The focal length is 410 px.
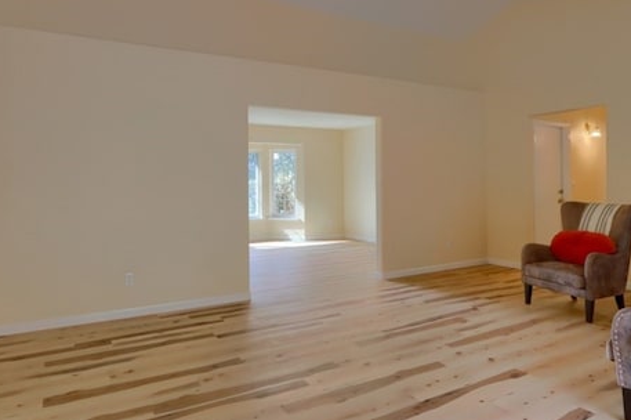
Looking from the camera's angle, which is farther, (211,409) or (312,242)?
(312,242)

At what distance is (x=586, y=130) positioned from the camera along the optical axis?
7.18 m

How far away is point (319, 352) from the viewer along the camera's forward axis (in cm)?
312

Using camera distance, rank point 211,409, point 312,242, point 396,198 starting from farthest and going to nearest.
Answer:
point 312,242 → point 396,198 → point 211,409

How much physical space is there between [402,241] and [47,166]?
13.9 feet

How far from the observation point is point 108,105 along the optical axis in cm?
357

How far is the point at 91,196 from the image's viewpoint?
3.57 metres

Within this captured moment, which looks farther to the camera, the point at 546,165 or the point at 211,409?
the point at 546,165

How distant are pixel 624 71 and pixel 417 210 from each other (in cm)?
278

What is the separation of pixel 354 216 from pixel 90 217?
613 cm

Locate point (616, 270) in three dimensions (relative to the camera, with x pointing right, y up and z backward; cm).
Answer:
(268, -52, -398)

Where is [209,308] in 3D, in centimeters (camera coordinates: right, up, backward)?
(-108, -98, -411)

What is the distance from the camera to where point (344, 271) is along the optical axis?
19.2 feet

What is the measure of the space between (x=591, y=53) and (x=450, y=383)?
4.57 meters

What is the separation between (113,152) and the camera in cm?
364

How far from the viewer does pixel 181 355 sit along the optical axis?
3002 millimetres

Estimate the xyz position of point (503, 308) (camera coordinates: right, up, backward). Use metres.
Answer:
(1.81, -0.95, -4.26)

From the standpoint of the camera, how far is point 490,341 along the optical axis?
343 cm

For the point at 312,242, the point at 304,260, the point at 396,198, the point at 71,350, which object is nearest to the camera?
the point at 71,350

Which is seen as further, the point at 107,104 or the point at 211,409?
the point at 107,104

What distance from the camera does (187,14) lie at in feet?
12.5

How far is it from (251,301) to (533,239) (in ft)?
13.5

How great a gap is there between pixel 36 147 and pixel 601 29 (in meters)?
6.24
